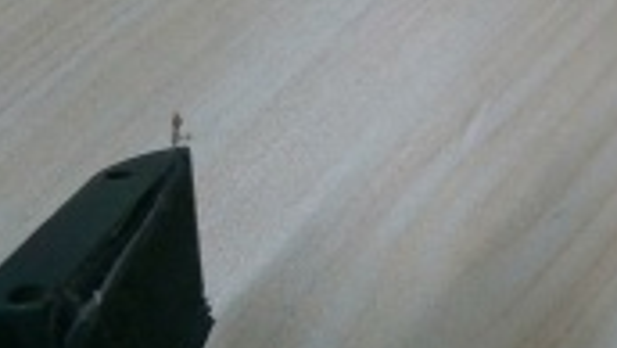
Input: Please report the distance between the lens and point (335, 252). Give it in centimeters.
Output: approximately 12.8 cm
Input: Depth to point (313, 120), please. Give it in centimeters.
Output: approximately 13.7 cm
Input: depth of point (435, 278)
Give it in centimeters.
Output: approximately 12.6 cm
